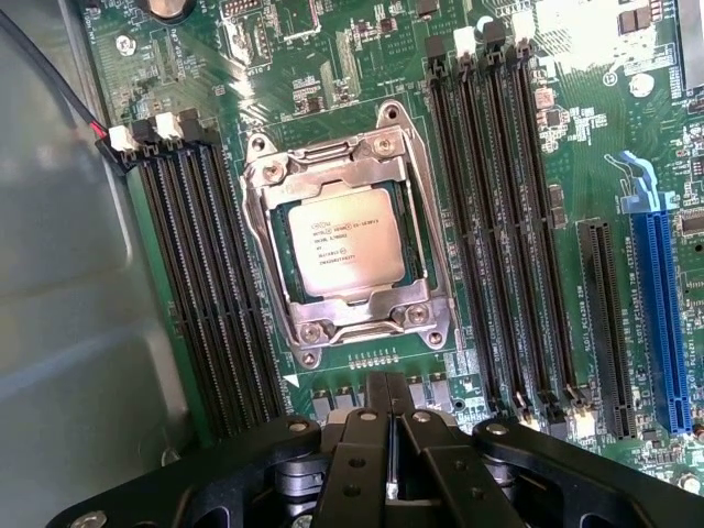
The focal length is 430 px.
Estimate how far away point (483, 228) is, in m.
0.174
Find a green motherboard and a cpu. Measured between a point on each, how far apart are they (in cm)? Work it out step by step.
Green motherboard: pixel (330, 66), depth: about 17.5 cm
Cpu: pixel (343, 244), depth: about 17.7 cm
Gap in the image plane: about 7.2 cm
Depth gap = 17.7 - 17.5 = 0.2 cm
Distance = sqrt(gap in the image plane^2 + depth gap^2) = sqrt(7.2^2 + 0.2^2) = 7.2 cm
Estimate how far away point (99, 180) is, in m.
0.180
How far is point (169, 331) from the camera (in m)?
0.202
